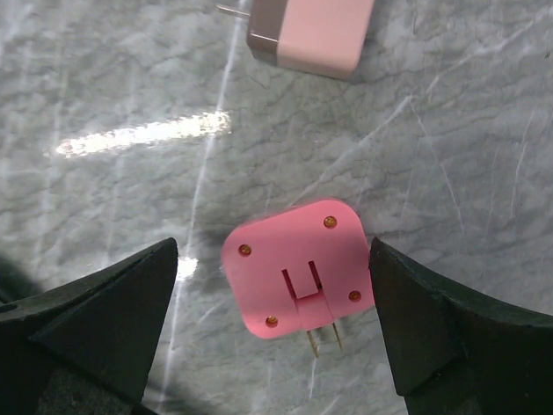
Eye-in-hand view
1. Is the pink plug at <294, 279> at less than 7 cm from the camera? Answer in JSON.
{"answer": false}
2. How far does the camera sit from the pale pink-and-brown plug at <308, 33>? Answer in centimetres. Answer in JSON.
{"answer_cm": 12.9}
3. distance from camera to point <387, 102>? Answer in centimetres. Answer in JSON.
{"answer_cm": 15.6}
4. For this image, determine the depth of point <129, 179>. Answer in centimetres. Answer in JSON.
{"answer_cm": 16.9}
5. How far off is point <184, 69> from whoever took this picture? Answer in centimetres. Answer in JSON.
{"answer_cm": 15.9}
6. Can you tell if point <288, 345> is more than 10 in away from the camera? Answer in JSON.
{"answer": false}
